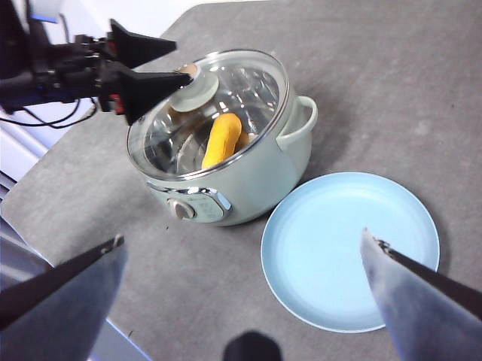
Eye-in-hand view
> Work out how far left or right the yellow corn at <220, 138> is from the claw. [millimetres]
left: 38 mm
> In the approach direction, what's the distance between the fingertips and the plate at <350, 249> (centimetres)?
23.5 cm
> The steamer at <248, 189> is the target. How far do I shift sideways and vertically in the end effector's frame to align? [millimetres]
right: 3 mm, down: 91 mm
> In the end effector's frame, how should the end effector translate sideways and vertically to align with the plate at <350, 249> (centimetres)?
right: 12.5 cm, down: 15.4 cm
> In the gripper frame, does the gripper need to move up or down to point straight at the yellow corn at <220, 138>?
down
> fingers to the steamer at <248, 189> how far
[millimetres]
287 mm
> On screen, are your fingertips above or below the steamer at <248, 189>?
below
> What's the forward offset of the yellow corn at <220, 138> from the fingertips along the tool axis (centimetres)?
36.4 cm
